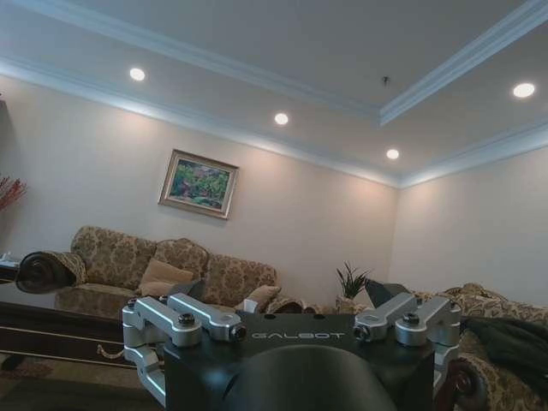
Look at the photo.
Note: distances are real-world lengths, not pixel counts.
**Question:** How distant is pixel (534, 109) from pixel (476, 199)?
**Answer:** Straight line: 3.2 ft.

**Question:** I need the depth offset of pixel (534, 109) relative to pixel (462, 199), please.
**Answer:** Close to -2.7 ft.

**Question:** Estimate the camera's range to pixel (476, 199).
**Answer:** It's 11.0 ft away.

